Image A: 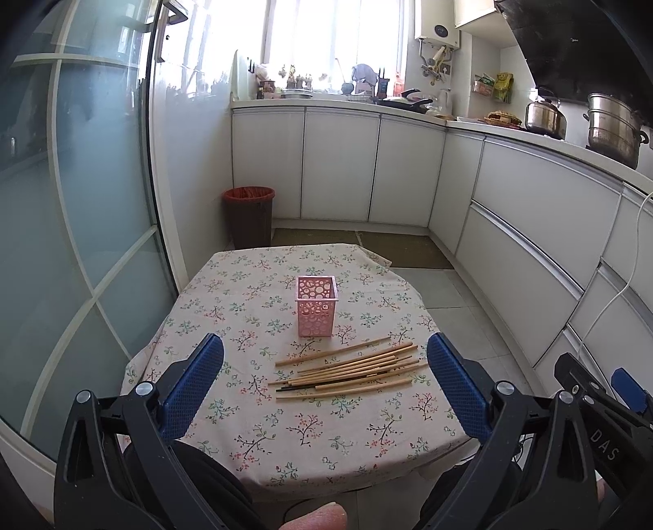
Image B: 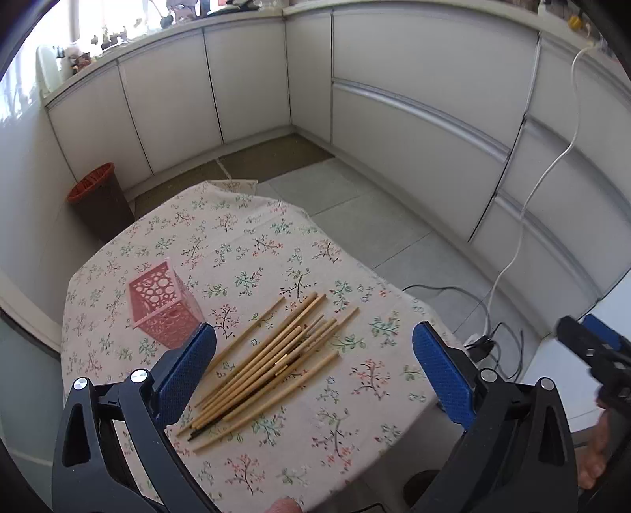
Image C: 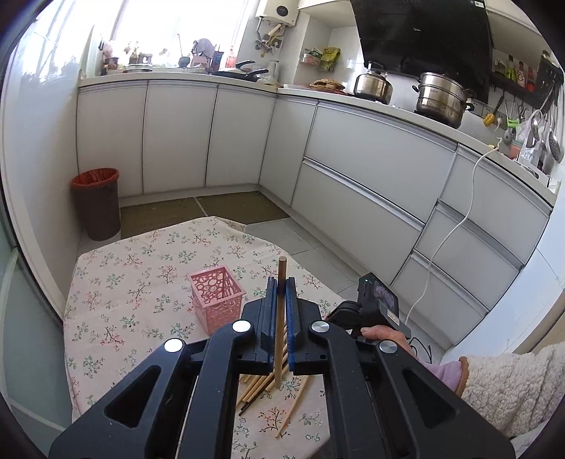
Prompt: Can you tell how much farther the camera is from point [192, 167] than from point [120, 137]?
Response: ~37.6 cm

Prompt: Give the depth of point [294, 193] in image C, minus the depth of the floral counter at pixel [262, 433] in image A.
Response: 96.0 cm

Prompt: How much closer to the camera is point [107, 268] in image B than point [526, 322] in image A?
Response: 26.7 cm

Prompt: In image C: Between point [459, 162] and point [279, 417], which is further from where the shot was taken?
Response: point [459, 162]

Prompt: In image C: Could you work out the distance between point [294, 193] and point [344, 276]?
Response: ~56.0 cm

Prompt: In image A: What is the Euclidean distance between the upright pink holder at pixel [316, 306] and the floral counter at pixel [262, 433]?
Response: ~24.1 cm

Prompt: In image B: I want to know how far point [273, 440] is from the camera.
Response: ~22.8 cm

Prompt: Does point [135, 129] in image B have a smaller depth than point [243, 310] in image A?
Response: no

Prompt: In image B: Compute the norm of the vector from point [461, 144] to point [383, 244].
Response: ~40.0 cm

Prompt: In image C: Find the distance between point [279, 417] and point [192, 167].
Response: ~128.1 cm

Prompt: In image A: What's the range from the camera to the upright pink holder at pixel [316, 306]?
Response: ~45.1 cm

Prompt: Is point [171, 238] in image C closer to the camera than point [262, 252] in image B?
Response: no

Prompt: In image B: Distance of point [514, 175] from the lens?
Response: ~41.3 cm

